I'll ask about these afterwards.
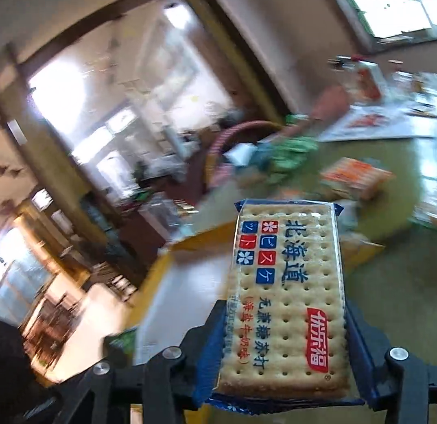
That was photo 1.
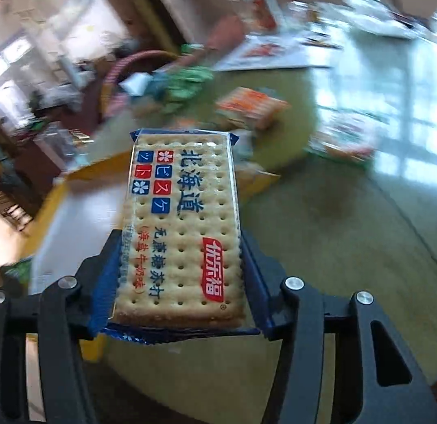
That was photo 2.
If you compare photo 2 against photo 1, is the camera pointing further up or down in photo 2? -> down
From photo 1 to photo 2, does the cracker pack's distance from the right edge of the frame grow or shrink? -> grow
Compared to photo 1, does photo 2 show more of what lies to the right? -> yes
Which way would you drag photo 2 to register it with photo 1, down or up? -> down
